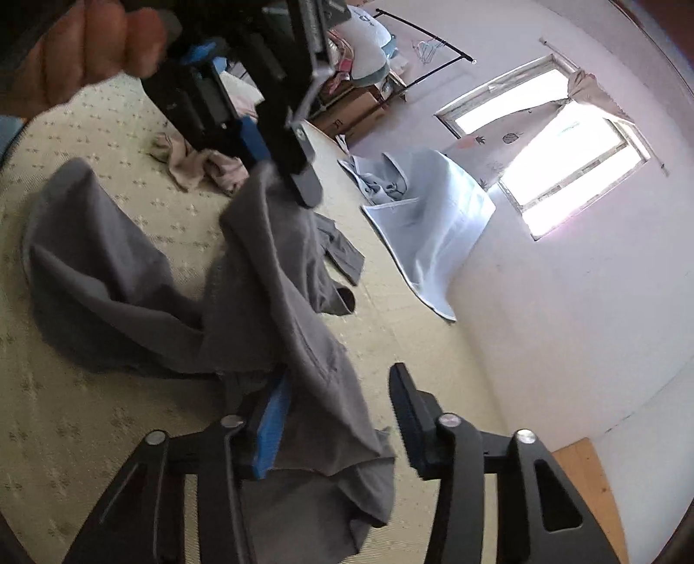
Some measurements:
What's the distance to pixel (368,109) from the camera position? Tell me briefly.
About 126.3 cm from the camera.

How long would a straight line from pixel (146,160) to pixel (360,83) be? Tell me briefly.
Around 113.7 cm, point to point.

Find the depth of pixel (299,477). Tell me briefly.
That's 21.2 cm.

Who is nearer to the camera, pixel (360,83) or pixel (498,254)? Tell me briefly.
It's pixel (360,83).

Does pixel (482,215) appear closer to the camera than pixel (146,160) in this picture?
No

